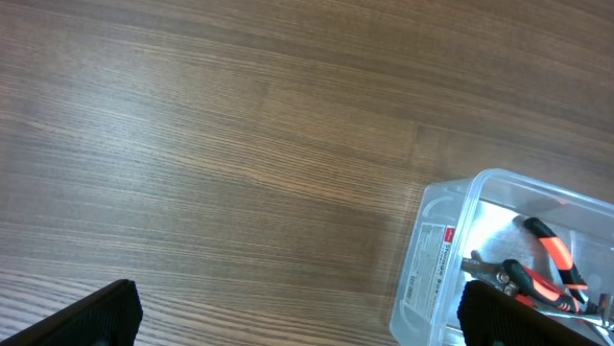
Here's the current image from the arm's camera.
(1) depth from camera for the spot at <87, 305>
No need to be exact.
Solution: About 7 cm.
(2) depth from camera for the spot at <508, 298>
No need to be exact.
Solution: About 8 cm.
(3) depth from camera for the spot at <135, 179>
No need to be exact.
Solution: About 31 cm.
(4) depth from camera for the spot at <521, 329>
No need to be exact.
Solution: About 7 cm.
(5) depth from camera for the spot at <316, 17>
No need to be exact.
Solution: About 35 cm.
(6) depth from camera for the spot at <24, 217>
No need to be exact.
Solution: About 30 cm.
